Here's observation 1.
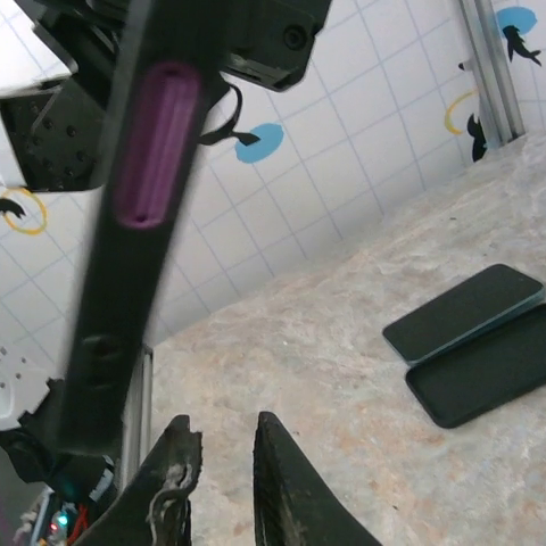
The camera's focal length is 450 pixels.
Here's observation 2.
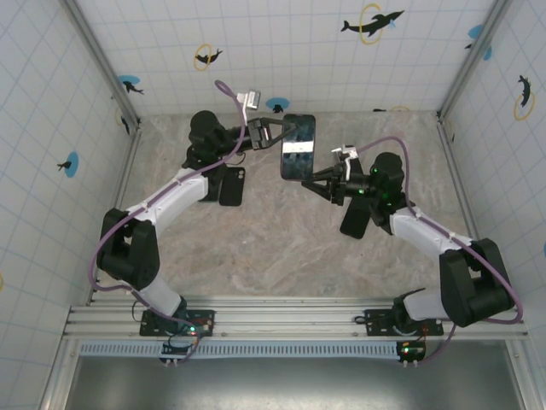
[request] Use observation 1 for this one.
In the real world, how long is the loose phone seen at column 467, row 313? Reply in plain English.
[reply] The length of the loose phone seen at column 467, row 313 is about 14.5 centimeters.
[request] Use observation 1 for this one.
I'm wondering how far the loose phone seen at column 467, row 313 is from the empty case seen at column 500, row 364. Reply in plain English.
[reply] From the empty case seen at column 500, row 364 to the loose phone seen at column 467, row 313 it is 7.2 centimeters.
